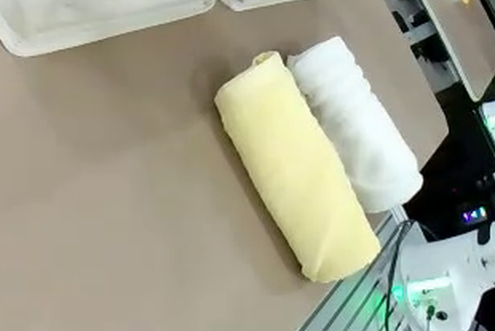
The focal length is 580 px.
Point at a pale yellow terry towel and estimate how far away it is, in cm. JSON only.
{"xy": [294, 167], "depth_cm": 51.7}
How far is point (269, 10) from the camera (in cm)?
69.4
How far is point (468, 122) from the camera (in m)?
1.928
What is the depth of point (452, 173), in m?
2.081
